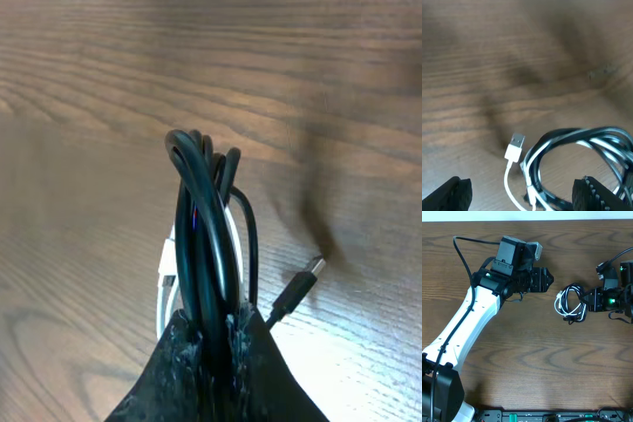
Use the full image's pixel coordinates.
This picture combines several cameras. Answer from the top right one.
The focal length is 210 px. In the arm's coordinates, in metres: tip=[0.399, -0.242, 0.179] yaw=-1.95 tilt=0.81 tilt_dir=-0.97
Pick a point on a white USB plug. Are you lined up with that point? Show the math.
White USB plug: at (516, 148)
Going straight down, the gripper lands at: (443, 167)
Error right in the picture ≈ 0.070 m
Error up in the picture ≈ 0.022 m
Picture right, in the arm's axes = (cos(yaw), sin(yaw)) = (cos(-1.95), sin(-1.95)) = (-0.370, -0.929)
Picture up, in the arm's axes = (-sin(yaw), cos(yaw)) = (0.929, -0.370)
Move = error right × picture right + error up × picture up = 0.070 × (-0.370, -0.929) + 0.022 × (0.929, -0.370) = (-0.005, -0.073) m
New position = tip + move = (0.399, -0.242) + (-0.005, -0.073) = (0.394, -0.315) m
Distance to move = √((-0.005)² + (-0.073)²) = 0.073 m
Lined up (within 0.02 m)? 0.073 ≥ 0.02, so no
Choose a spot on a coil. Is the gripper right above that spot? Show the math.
Coil: at (581, 162)
Going straight down, the gripper lands at: (443, 167)
Error right in the picture ≈ 0.220 m
Error up in the picture ≈ 0.002 m
Picture right, in the arm's axes = (cos(yaw), sin(yaw)) = (cos(-1.95), sin(-1.95)) = (-0.370, -0.929)
Picture up, in the arm's axes = (-sin(yaw), cos(yaw)) = (0.929, -0.370)
Move = error right × picture right + error up × picture up = 0.220 × (-0.370, -0.929) + 0.002 × (0.929, -0.370) = (-0.080, -0.205) m
New position = tip + move = (0.399, -0.242) + (-0.080, -0.205) = (0.319, -0.447) m
Distance to move = √((-0.080)² + (-0.205)²) = 0.220 m
Lined up (within 0.02 m)? 0.220 ≥ 0.02, so no
